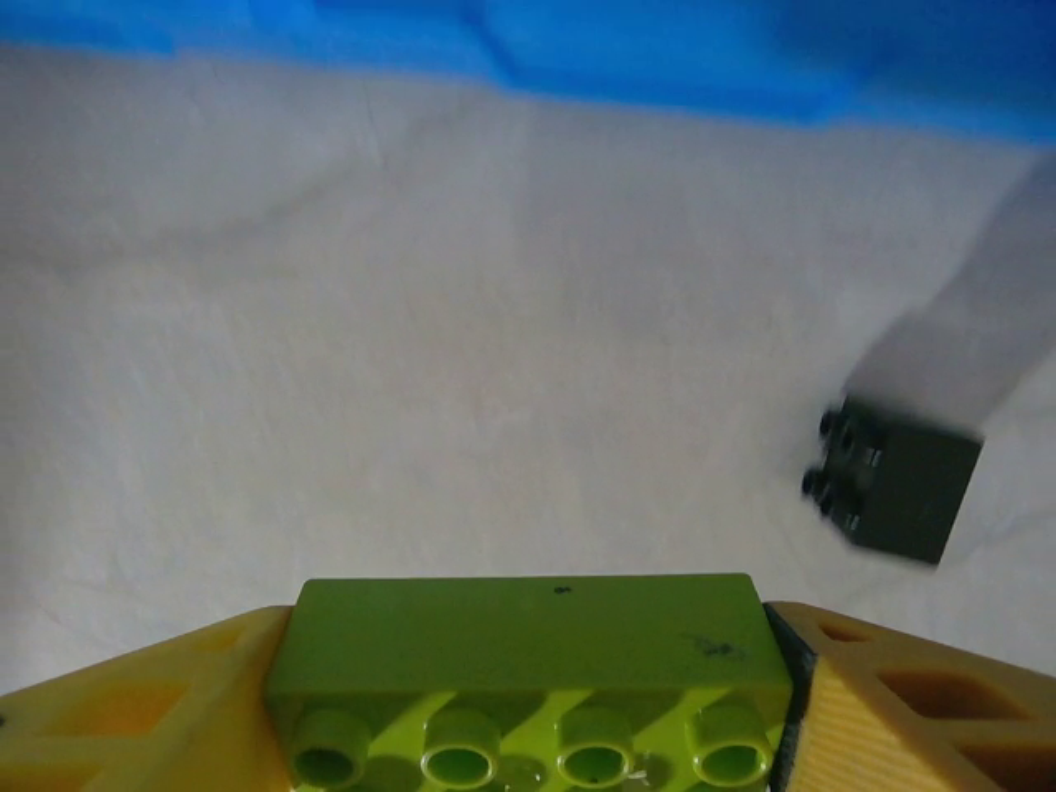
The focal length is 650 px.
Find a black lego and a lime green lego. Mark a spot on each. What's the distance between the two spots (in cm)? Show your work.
Black lego: pixel (891, 479), depth ≈ 14.2 cm
Lime green lego: pixel (513, 652), depth ≈ 8.0 cm
Offset across the image ≈ 8.4 cm
Depth offset = 14.2 - 8.0 = 6.2 cm
Distance = √(offset across the image² + depth offset²) = √(8.4² + 6.2²) = 10.4 cm
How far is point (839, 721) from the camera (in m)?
0.068
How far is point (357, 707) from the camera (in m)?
0.076
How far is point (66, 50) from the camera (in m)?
0.186
